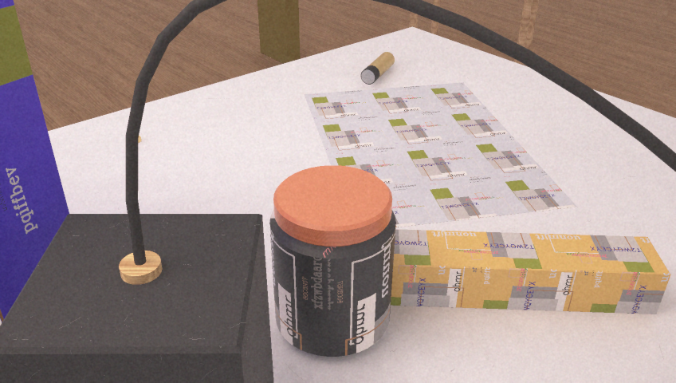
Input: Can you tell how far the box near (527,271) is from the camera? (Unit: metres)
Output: 0.456 m
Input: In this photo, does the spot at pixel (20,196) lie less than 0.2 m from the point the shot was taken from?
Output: no
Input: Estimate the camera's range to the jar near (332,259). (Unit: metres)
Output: 0.385 m
